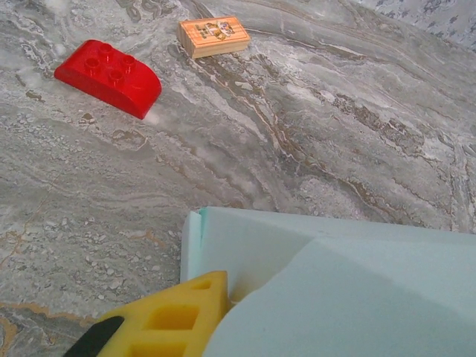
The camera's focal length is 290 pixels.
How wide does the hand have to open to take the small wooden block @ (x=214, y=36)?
1.3 inches
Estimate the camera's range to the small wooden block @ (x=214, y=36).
9.9 inches
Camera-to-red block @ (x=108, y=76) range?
7.5 inches
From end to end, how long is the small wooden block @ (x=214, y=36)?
2.5 inches
